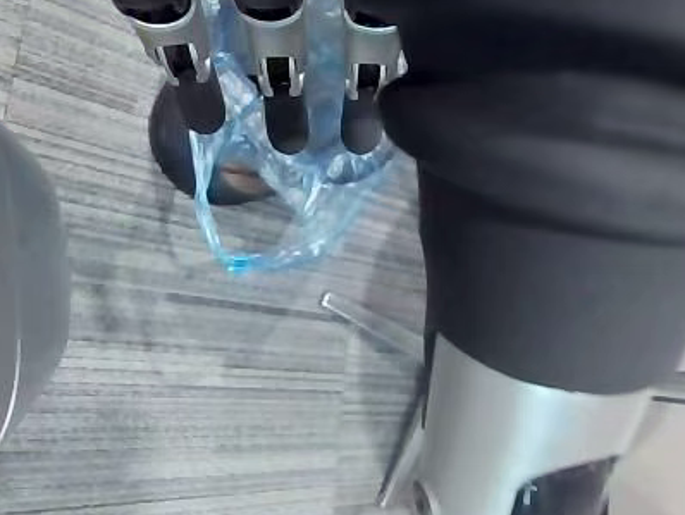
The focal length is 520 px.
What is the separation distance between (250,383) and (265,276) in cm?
13.5

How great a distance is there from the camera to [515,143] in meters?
0.058

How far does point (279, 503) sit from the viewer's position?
69.9 cm

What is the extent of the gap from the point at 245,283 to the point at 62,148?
25.3 centimetres

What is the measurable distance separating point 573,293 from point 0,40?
646 mm

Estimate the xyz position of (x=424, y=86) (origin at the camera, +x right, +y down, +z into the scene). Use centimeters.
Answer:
(1.1, -2.2, 6.5)

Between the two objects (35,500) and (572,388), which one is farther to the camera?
(35,500)

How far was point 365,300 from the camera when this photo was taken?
78.4 centimetres

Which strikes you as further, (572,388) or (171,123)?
(171,123)

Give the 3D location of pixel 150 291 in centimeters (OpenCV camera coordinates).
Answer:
(-21.7, 3.8, 61.8)

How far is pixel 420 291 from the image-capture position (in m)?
0.847

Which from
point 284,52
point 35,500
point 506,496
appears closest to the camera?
point 506,496

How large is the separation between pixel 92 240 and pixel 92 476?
0.805 ft

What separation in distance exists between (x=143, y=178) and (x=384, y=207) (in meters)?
0.355

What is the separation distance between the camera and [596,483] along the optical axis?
0.265 feet

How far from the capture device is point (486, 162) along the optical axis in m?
0.060

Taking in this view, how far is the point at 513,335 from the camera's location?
6.9 centimetres

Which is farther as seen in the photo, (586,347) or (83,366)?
(83,366)

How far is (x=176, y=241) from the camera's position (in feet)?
2.084

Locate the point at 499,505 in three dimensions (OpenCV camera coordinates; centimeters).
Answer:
(2.4, 3.7, 8.0)

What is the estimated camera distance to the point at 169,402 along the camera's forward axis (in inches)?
24.71

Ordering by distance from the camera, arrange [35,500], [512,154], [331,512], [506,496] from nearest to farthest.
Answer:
[512,154] < [506,496] < [35,500] < [331,512]
